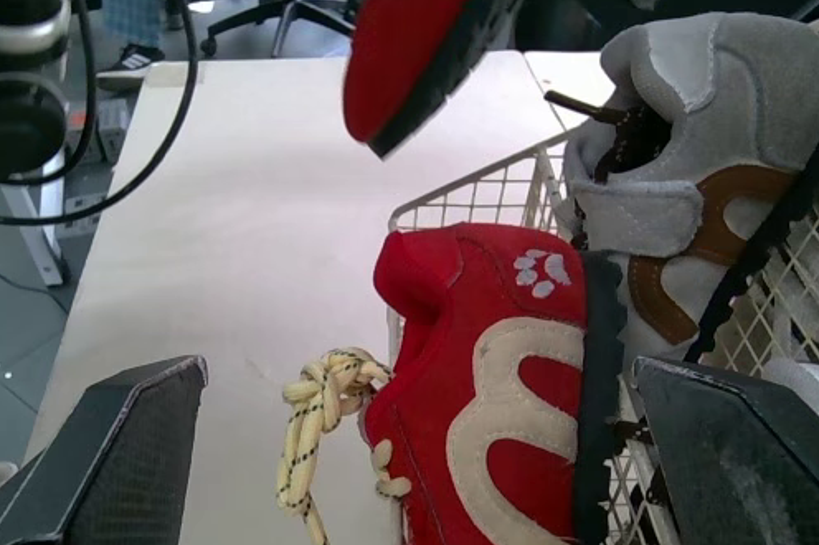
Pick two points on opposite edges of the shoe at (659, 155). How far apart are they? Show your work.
Real size: about 7.1 cm
Opposite edges: (591, 107), (780, 240)
Size in pixels = sqrt((780 - 591)^2 + (240 - 107)^2) = 231 px
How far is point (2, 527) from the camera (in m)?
0.06
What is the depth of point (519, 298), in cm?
17.1
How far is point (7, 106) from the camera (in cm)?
32.4
